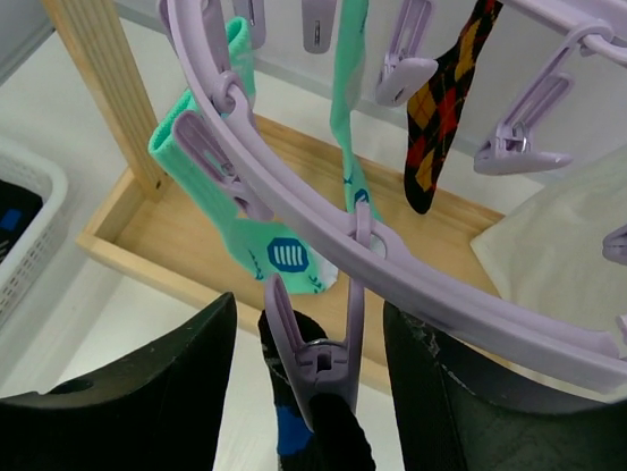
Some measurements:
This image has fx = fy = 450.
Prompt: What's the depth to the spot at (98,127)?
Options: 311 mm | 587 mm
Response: 587 mm

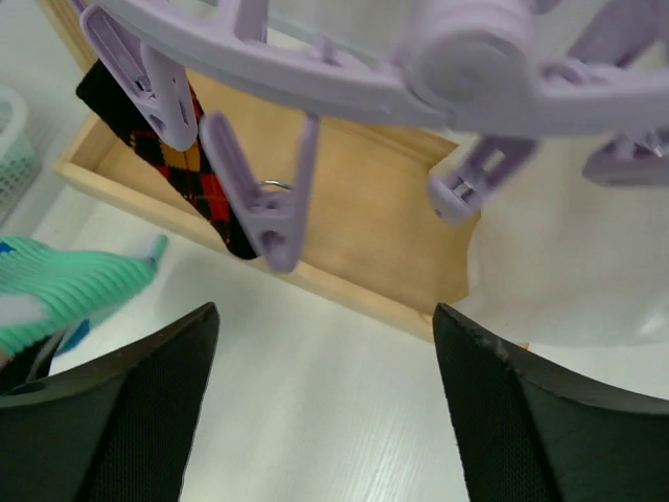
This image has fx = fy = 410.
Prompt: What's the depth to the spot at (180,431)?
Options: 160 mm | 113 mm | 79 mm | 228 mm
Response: 113 mm

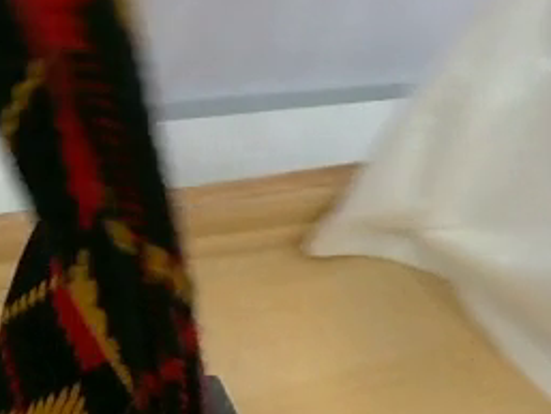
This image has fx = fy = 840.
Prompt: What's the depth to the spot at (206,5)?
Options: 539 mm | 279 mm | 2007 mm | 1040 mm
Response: 539 mm

